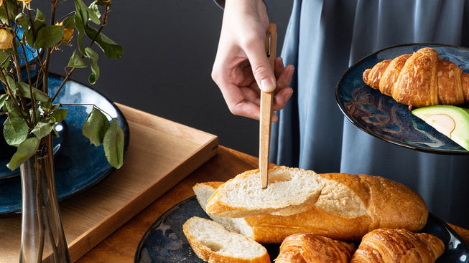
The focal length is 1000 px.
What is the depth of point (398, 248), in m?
0.988
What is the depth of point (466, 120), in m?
1.045
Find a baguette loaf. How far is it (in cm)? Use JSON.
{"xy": [333, 211], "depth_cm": 105.6}
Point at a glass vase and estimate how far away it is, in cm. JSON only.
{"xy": [44, 257], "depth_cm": 87.1}
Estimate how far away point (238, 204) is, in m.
1.040
